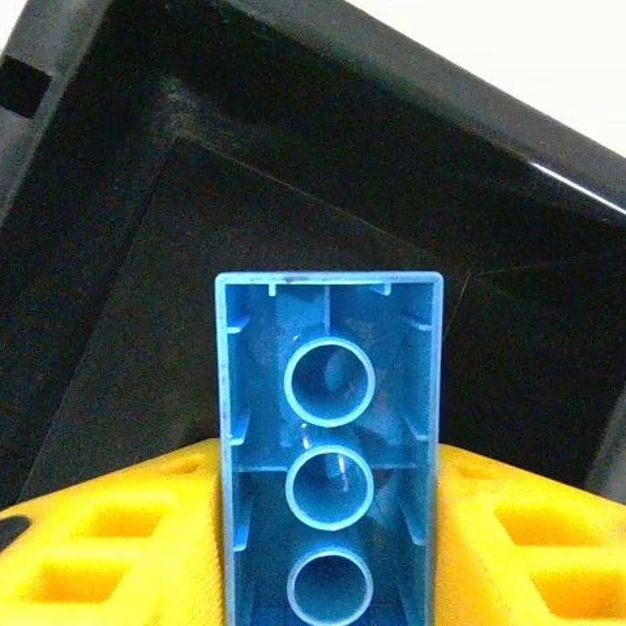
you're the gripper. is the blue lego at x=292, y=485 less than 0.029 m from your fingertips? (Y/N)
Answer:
Y.
